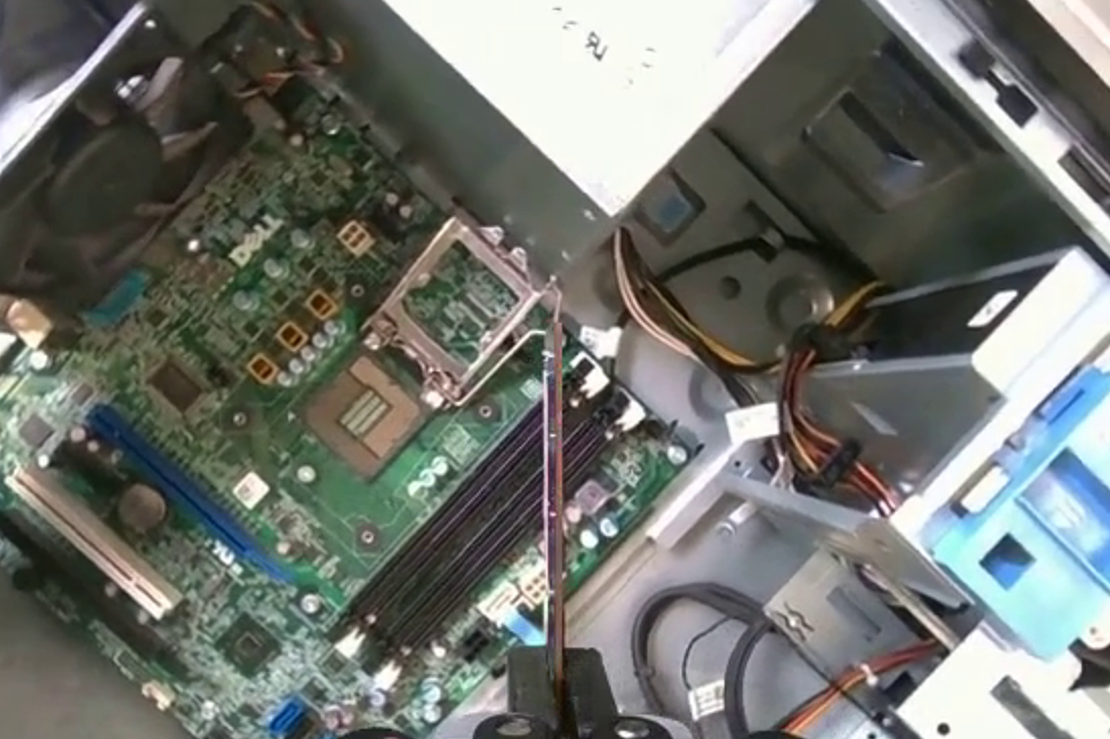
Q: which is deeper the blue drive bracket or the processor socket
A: the processor socket
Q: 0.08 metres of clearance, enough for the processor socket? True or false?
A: true
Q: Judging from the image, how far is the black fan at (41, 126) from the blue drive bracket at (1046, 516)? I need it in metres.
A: 0.272 metres
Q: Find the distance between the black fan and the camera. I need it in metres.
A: 0.198 metres
